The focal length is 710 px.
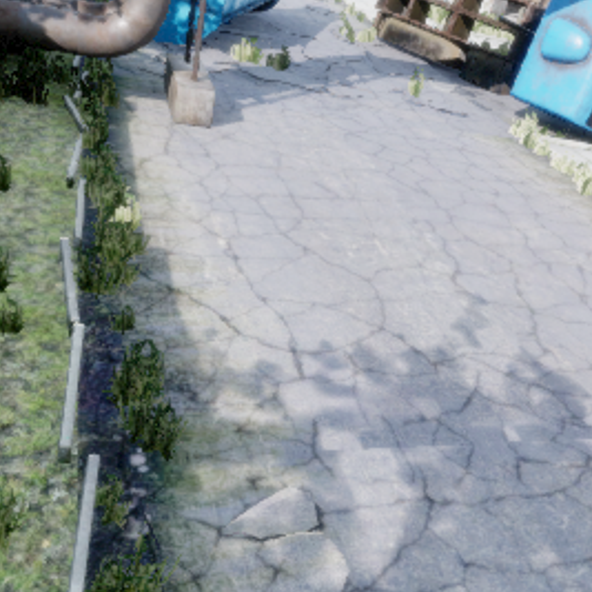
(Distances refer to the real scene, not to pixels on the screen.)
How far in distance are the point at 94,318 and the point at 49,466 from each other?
1.84 m

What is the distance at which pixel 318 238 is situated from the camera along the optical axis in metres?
8.78

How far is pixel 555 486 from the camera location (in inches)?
222

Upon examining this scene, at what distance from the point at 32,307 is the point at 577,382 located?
5.30 metres

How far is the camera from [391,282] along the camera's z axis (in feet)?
26.8

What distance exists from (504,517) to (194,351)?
2.96m

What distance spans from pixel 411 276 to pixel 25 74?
6933mm

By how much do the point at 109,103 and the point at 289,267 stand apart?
509 centimetres

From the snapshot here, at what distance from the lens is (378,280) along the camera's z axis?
814 centimetres

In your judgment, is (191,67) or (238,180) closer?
(238,180)

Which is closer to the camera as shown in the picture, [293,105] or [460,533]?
[460,533]

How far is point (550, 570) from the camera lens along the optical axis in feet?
15.9

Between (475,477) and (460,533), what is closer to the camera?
(460,533)

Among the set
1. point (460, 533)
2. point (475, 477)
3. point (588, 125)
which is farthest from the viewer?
point (588, 125)

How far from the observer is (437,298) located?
805 cm

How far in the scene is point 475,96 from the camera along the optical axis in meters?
17.5

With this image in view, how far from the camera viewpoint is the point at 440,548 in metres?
4.86

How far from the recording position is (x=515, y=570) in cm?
480

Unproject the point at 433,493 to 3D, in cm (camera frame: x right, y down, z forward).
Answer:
(107, 152, 532)

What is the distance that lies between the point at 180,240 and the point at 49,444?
11.2 ft

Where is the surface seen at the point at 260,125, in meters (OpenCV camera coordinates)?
(-0.54, -2.84, 12.08)

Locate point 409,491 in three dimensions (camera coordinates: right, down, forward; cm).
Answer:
(88, 149, 530)

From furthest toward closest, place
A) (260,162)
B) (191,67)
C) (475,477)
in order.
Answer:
1. (191,67)
2. (260,162)
3. (475,477)
